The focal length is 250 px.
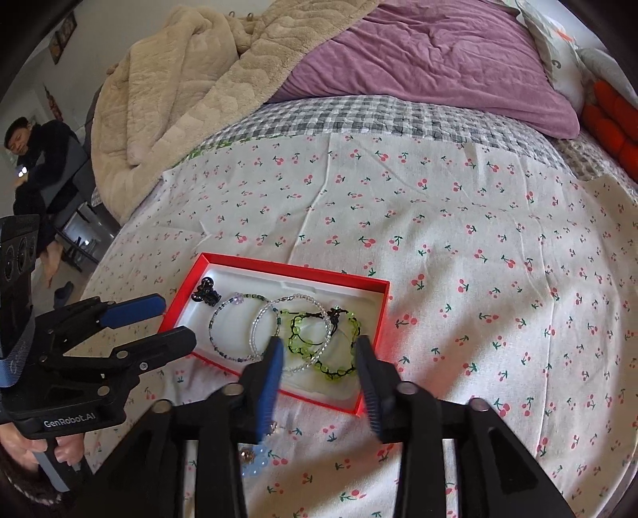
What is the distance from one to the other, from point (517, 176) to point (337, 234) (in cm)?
26.5

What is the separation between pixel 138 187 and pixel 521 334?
768mm

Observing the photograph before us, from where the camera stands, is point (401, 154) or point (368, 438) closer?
point (368, 438)

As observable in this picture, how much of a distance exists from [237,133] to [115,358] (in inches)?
18.28

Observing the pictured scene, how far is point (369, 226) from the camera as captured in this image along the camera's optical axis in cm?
25.5

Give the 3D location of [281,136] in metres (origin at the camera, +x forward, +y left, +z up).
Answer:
(0.348, 0.063, 0.235)

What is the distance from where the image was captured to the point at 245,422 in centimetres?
6.5

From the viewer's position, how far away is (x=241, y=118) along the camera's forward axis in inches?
17.84

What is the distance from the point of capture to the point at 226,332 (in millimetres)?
192

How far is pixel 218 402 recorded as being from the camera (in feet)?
0.225

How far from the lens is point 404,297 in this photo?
0.213 metres

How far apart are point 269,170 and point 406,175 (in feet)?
0.670

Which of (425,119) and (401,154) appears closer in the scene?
(401,154)

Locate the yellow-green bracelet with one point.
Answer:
(339, 369)

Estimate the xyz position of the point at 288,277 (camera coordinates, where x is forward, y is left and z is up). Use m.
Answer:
(0.201, 0.026, 0.003)

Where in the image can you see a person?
[36,159]

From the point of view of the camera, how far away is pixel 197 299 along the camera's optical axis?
0.667 feet

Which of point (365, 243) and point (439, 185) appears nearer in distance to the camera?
point (365, 243)

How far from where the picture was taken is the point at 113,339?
0.820 ft
